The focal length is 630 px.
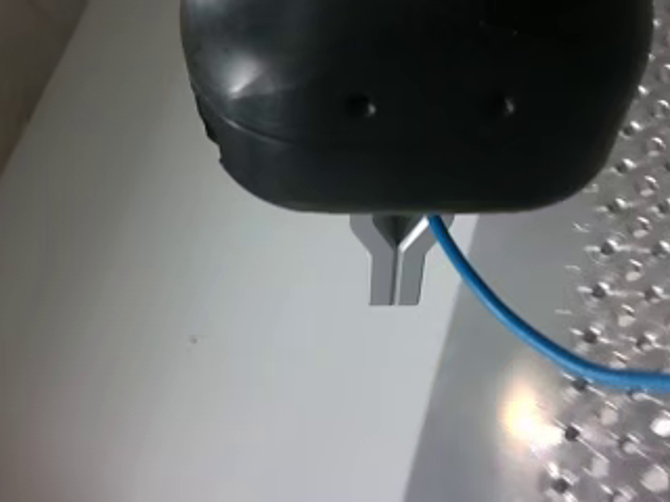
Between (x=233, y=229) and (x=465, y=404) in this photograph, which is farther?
(x=233, y=229)

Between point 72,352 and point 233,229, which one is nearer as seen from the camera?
point 233,229

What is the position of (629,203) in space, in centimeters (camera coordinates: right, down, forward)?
(12.6, -2.0, 27.3)

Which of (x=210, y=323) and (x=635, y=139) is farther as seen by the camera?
(x=210, y=323)

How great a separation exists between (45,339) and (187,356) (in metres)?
0.52

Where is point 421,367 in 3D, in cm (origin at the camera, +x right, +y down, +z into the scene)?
(14.4, 19.3, 104.6)

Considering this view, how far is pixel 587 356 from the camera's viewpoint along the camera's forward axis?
0.831 ft

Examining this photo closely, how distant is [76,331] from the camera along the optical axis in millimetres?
1585

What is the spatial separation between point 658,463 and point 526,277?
9.2cm

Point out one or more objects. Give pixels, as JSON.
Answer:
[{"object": "blue cable", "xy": [522, 335]}]

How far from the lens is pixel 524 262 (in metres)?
0.29

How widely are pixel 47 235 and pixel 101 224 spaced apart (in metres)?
0.24

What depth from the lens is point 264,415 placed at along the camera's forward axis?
1173mm

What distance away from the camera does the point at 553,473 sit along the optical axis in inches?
9.45

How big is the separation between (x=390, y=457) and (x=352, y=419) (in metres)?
0.10

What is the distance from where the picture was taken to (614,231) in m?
0.27

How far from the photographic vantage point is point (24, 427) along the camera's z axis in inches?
60.06

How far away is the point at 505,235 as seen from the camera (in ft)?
0.97
